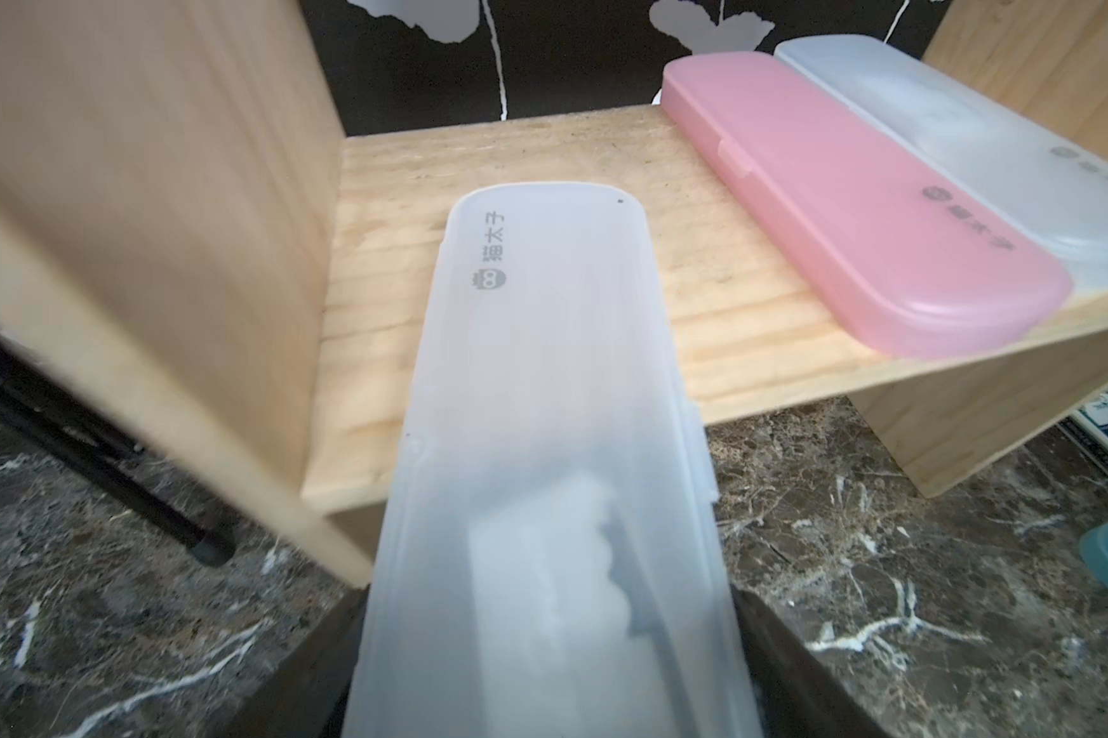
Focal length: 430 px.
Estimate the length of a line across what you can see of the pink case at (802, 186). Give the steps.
Actual span: about 20.0 cm
Edges: (663, 85), (1013, 340)
Apparent span = sqrt((1013 - 663)^2 + (340 - 85)^2) = 433 px
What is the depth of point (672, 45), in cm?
37.7
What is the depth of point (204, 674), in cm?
26.7
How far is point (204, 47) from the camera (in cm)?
10.6
